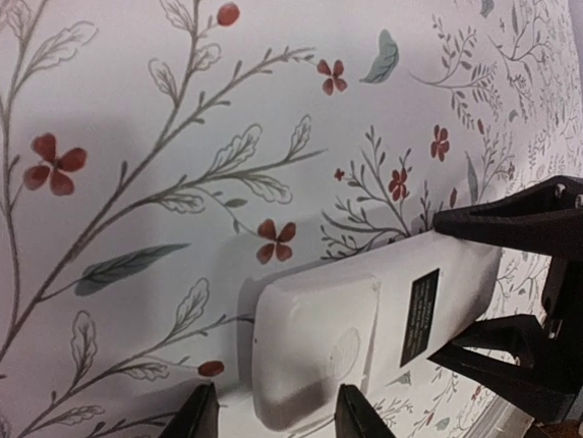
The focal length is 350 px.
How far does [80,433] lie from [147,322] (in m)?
0.040

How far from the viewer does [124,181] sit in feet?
0.239

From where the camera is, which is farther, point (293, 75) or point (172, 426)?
point (293, 75)

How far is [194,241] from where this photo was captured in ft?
0.280

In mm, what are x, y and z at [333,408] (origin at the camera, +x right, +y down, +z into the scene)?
(14, 62, 102)

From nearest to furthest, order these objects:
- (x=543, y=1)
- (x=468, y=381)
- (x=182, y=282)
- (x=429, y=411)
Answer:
(x=182, y=282)
(x=429, y=411)
(x=468, y=381)
(x=543, y=1)

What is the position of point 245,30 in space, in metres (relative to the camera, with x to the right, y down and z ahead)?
(-0.012, -0.051, 0.084)

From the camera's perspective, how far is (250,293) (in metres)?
0.097

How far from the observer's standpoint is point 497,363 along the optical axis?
0.408 ft

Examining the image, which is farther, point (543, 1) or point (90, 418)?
point (543, 1)

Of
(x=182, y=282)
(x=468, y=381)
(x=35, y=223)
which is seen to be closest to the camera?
(x=35, y=223)

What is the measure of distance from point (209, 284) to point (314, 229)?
37mm

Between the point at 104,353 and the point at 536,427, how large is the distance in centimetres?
218.8

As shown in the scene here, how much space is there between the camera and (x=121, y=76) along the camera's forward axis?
6.8 cm

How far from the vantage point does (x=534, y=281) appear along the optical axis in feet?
0.975

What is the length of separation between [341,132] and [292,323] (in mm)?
61

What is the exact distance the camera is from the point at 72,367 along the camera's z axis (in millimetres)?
69

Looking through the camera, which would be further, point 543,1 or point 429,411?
point 543,1

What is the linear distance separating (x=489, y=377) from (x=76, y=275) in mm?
156

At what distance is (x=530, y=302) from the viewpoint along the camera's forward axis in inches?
11.87

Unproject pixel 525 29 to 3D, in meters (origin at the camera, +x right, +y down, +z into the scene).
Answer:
(0.199, -0.160, 0.218)

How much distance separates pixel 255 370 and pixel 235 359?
11 mm

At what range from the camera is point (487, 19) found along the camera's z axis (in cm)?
17.0
